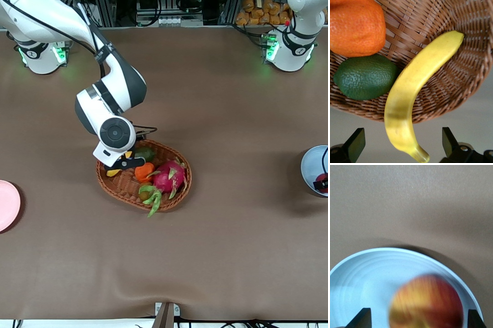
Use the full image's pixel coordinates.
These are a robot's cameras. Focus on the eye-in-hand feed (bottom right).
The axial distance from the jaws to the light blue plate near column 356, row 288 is 5 centimetres.
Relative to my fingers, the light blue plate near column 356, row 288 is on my left.
